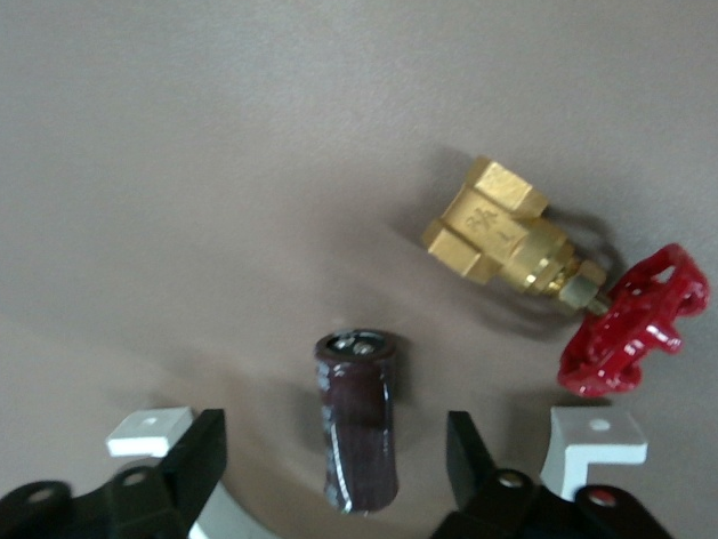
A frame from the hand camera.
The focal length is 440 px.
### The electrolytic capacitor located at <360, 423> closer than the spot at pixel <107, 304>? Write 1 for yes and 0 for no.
1

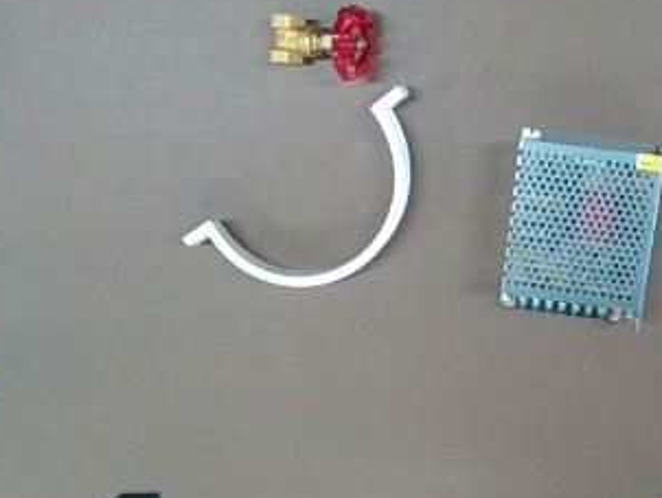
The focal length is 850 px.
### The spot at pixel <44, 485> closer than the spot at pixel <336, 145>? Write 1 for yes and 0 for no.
0

